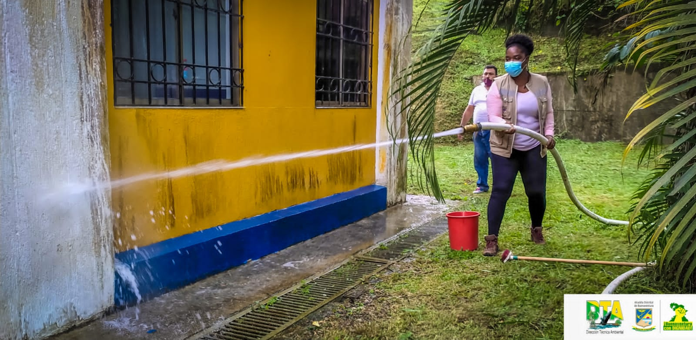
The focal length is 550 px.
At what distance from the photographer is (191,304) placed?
3.57 metres

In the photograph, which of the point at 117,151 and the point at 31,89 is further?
the point at 117,151

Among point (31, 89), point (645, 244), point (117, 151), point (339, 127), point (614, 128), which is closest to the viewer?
point (31, 89)

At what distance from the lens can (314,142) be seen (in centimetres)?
552

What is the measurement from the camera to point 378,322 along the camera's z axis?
326cm

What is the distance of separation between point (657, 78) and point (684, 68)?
1.23m

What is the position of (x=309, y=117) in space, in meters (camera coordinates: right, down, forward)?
(-0.38, -0.51, 5.40)

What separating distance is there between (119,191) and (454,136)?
11.1 m

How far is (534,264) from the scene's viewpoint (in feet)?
14.0

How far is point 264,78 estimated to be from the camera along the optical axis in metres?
4.70

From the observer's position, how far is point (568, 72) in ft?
40.0

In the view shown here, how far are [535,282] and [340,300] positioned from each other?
1405 millimetres

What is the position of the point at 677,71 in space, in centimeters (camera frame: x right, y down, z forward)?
(242, -72, 401)

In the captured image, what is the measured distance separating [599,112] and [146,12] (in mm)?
10593

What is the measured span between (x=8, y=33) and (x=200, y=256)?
1.92 metres

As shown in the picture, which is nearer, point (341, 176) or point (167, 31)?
point (167, 31)

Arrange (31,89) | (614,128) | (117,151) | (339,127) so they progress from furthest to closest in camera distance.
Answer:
(614,128), (339,127), (117,151), (31,89)

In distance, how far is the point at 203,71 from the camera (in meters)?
4.31

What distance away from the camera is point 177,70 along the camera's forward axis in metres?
4.09

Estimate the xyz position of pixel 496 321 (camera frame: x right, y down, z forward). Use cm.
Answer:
(88, 90, 325)

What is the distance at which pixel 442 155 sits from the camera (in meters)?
11.7

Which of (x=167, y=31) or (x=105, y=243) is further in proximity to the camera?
(x=167, y=31)

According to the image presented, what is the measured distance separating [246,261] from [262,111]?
128 centimetres
